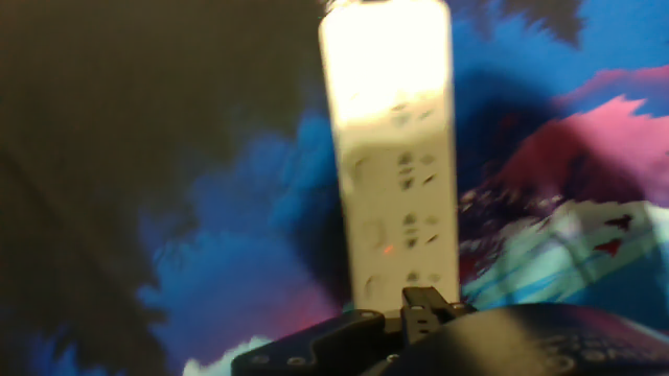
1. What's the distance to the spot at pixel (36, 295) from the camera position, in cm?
35 centimetres
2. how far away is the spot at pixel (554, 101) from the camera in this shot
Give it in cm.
32 centimetres
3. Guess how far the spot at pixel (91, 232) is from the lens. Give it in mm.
341 millimetres
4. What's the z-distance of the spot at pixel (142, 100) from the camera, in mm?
316 millimetres
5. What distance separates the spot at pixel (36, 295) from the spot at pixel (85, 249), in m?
0.06 metres
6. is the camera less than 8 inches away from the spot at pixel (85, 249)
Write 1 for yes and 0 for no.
0
